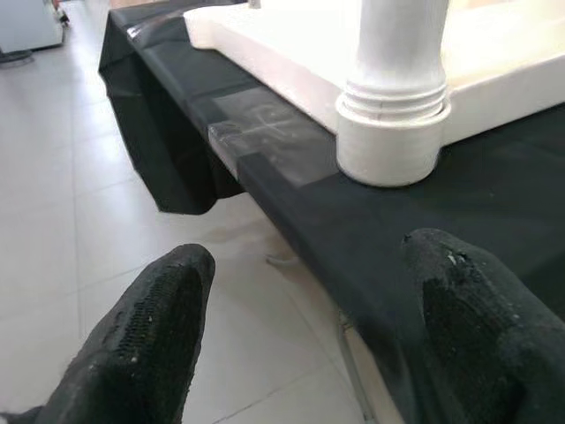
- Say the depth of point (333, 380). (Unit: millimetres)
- about 771 mm
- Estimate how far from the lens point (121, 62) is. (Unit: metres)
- about 0.665 m
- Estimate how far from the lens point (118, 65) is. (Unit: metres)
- about 0.666 m
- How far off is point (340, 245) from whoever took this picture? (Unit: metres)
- about 0.174 m
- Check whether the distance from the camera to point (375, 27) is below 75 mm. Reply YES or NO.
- NO
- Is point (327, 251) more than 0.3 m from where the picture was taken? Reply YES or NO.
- NO
